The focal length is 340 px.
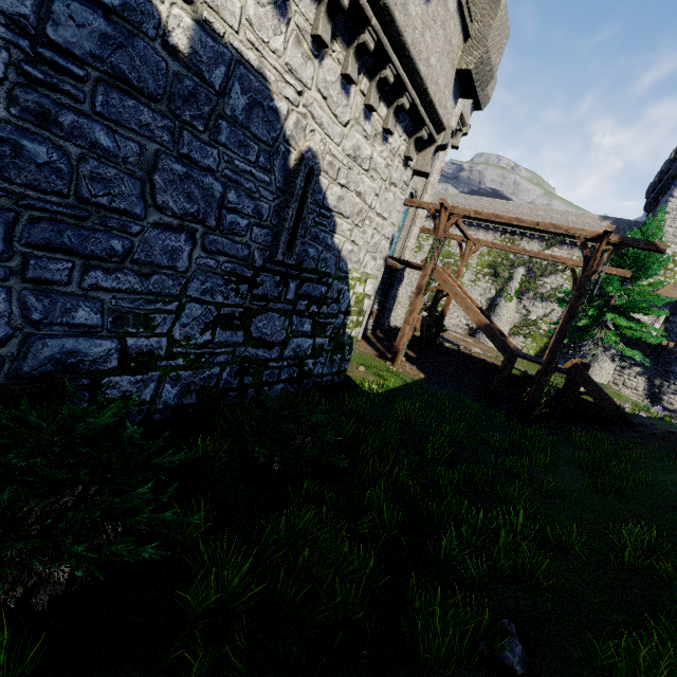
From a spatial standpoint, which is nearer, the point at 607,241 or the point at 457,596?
the point at 457,596

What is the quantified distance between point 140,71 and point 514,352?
51.2ft

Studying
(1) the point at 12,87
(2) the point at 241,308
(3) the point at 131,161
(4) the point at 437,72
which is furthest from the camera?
(4) the point at 437,72

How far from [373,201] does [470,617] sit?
8837 mm

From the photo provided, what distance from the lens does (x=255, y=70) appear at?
527 cm

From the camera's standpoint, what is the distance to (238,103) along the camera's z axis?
5.24 metres

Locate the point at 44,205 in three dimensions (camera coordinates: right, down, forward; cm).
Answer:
(-335, -151, 386)

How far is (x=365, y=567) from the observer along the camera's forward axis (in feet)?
14.6

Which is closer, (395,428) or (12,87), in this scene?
(12,87)

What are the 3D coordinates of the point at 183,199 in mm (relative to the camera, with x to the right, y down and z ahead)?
(-2332, -2093, 5094)

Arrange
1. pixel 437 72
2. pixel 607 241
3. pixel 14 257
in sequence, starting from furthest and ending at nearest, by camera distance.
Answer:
pixel 607 241 → pixel 437 72 → pixel 14 257

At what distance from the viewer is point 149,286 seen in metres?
5.15

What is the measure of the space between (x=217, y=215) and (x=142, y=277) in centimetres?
158

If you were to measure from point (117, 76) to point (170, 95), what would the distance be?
2.11 feet

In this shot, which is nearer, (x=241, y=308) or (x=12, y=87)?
(x=12, y=87)

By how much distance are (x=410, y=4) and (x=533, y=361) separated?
13.4m

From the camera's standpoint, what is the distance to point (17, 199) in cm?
366

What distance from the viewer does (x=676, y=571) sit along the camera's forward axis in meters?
4.59

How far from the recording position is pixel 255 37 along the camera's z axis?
16.7ft

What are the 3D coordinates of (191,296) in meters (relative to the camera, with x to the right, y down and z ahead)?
(-2.51, -0.72, 5.80)

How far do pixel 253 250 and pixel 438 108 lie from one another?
6836 mm

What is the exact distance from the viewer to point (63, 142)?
149 inches

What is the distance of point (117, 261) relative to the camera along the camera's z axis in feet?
15.3
